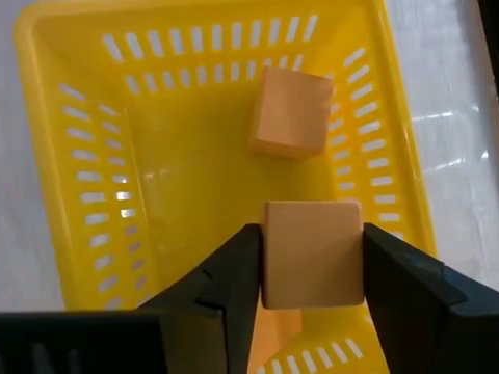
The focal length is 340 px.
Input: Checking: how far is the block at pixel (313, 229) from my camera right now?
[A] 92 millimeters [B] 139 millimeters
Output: A
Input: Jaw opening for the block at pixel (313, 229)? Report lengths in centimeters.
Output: 2.6 centimeters.
